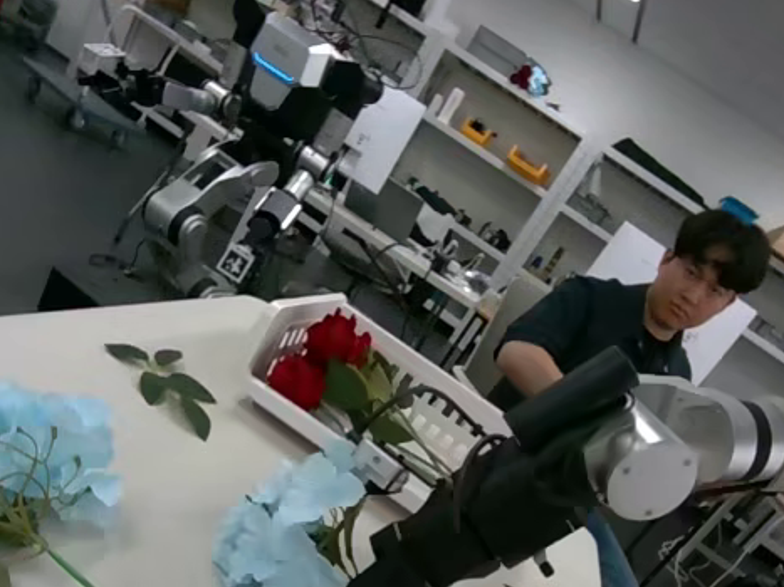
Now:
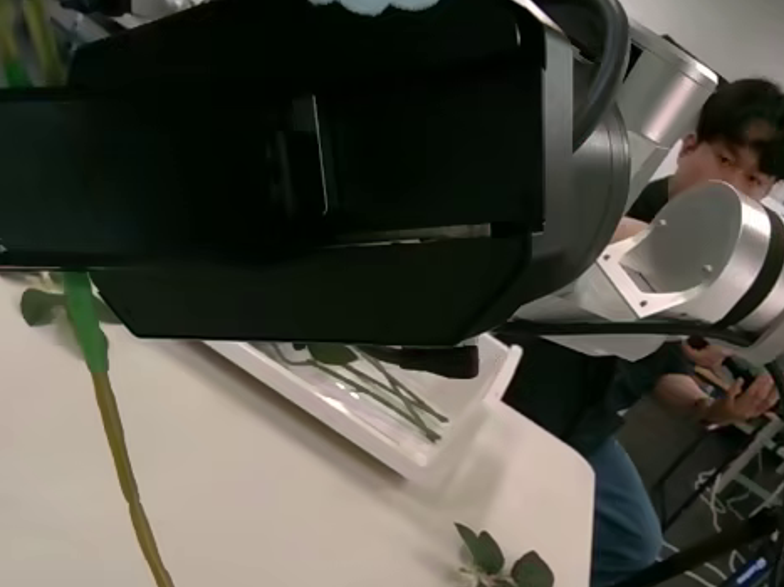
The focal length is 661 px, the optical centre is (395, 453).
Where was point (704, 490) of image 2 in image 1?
[669, 560]
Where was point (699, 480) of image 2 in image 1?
[663, 549]
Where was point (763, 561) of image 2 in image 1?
out of view
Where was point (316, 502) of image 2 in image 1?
hidden
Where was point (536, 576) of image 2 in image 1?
out of view
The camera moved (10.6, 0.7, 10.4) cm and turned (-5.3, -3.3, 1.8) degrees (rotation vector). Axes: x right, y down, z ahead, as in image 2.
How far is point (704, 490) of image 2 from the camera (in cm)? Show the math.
In image 1: (669, 560)
Lens distortion: small
Corrected for the turn = (669, 560) rotated by (5.3, 3.3, -1.8) degrees = (714, 491)
Parallax in x = 714 - 704 = 10 px
Pixels from centre = 714 - 395 = 319 px
Depth = (focal length * move right - pixels from centre * move ahead) / parallax = (661 * 10.6 - 319 * 10.4) / 10 = (7006.6 - 3317.6) / 10 = 3689 / 10 = 368.9 cm
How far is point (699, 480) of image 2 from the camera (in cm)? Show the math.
In image 1: (663, 549)
Lens distortion: small
Corrected for the turn = (663, 549) rotated by (5.3, 3.3, -1.8) degrees = (708, 480)
Parallax in x = 708 - 699 = 9 px, too small to triangulate
Depth ~ 397.5 cm
